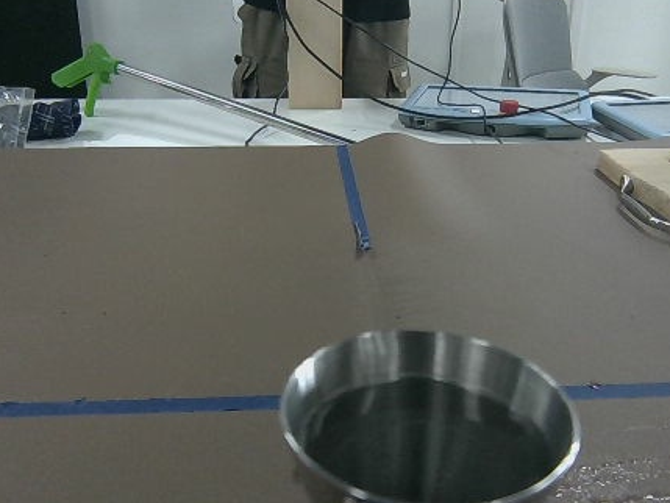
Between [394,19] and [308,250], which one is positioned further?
[394,19]

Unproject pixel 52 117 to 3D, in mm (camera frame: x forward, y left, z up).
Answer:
(1062, 413, 195)

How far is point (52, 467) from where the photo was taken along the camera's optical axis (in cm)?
28.0

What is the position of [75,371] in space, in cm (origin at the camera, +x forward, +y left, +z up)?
(33.9, 12.0, -5.5)

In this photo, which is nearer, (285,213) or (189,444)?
(189,444)

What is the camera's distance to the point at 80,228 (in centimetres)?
49.6

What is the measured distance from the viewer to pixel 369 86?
1.654 meters

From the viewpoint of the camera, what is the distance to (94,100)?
1.203m

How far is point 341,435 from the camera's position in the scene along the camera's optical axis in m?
0.185

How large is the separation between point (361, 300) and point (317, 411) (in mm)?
219

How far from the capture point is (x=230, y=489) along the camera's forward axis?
26.8 cm

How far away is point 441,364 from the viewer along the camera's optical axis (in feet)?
0.632

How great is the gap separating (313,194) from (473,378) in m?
0.381

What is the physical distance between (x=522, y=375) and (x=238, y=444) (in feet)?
0.475

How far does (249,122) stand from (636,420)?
958 mm

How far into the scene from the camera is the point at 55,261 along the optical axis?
1.471 feet

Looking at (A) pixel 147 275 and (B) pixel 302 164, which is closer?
(A) pixel 147 275

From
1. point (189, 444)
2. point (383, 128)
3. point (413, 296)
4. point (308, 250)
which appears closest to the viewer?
point (189, 444)

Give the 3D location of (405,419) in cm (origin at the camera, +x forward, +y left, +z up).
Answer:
(18.9, -1.8, -4.3)

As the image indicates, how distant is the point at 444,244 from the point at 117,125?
32.70 inches

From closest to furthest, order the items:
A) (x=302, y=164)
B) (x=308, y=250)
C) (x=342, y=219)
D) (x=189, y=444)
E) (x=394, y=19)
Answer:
(x=189, y=444) < (x=308, y=250) < (x=342, y=219) < (x=302, y=164) < (x=394, y=19)

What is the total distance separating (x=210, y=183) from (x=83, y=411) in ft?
0.987

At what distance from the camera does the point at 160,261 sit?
44.9 cm
